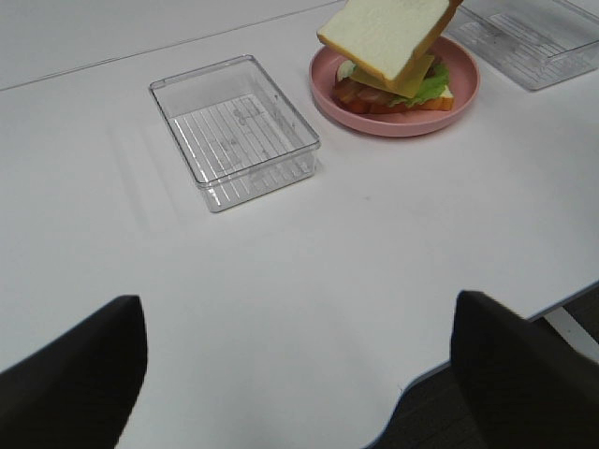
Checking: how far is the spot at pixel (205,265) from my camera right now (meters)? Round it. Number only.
0.43
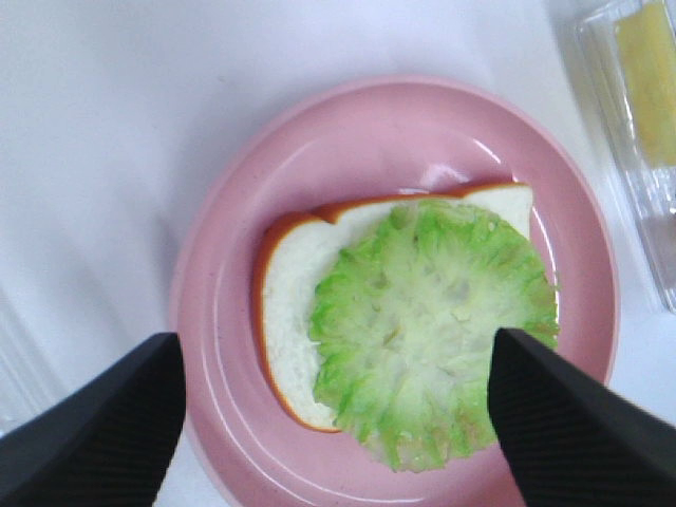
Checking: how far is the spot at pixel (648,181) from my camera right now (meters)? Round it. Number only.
0.28
